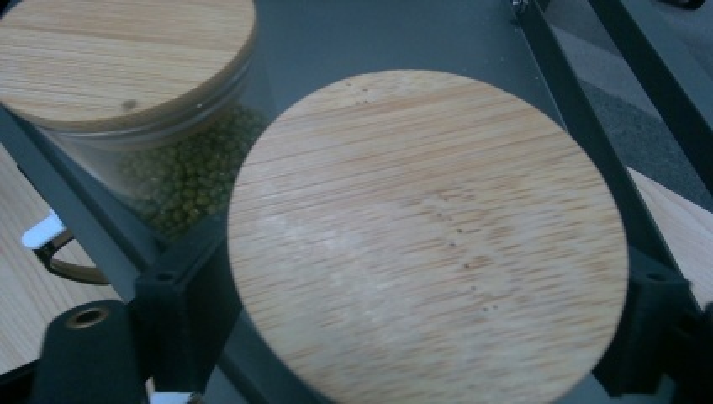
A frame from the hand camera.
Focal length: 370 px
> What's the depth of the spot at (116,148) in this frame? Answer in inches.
3.6 in
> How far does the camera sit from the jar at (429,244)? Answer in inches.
2.2 in
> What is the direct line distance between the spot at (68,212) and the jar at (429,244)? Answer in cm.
15.0 cm
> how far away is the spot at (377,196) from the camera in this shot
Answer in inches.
2.4 in
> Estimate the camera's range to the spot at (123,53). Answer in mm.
93 mm
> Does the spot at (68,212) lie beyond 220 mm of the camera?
nope
